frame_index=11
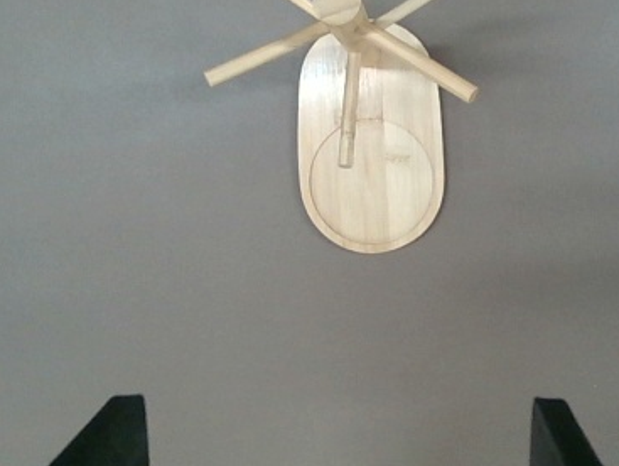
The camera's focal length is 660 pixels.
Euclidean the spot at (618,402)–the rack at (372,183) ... 32.8 cm
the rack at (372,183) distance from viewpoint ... 61.5 cm
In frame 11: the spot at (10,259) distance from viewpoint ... 68.8 cm
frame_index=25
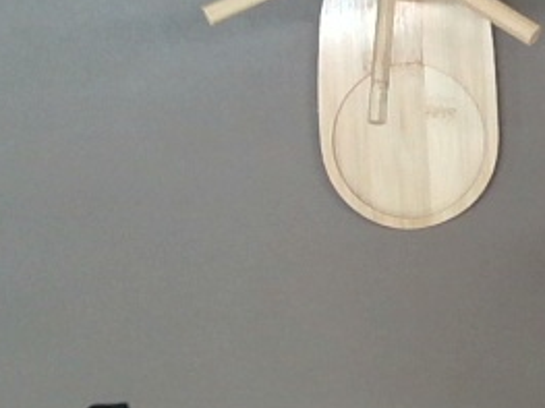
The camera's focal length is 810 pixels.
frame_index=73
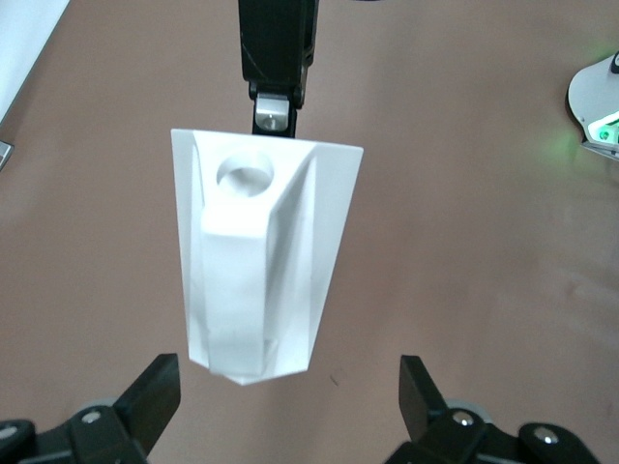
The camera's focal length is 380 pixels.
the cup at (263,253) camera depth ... 15.8 cm
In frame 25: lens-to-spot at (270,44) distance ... 62.8 cm
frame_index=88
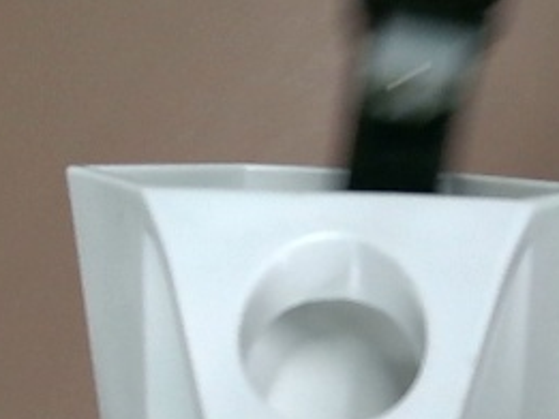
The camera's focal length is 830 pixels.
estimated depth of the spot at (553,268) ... 11.4 cm
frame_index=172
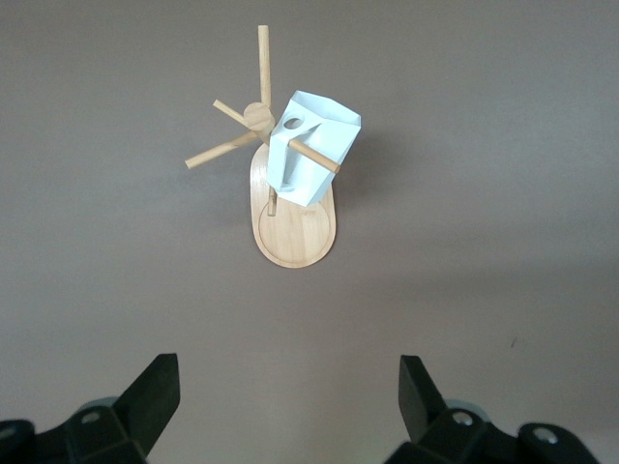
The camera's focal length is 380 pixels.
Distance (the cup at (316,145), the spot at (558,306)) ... 52.8 cm
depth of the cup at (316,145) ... 37.4 cm
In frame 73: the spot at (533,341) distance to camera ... 65.1 cm
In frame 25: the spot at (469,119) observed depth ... 59.4 cm
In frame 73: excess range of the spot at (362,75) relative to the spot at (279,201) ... 52.7 cm
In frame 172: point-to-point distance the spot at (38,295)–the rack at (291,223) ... 46.7 cm
